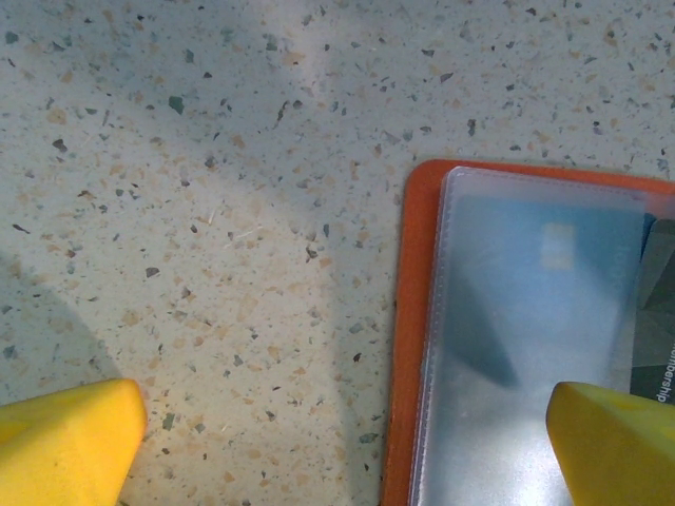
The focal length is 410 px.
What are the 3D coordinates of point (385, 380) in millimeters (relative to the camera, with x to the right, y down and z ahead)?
(12, 31, 101)

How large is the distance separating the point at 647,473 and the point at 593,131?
3.27 inches

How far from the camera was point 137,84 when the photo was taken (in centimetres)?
9.6

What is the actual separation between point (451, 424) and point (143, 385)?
0.075m

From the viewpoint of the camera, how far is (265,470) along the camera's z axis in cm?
9.7

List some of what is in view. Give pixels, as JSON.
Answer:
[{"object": "clear pocket", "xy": [527, 316]}]

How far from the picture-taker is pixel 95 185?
94 millimetres

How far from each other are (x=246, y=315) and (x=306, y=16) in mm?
75

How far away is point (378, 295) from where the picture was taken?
101 mm

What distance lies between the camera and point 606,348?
0.335ft

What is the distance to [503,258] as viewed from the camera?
10.2 cm

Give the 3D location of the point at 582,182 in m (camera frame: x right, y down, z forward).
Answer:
(0.065, -0.018, 0.108)

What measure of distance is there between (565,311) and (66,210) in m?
0.122

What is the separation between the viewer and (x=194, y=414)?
96mm

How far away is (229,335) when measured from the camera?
0.097 m
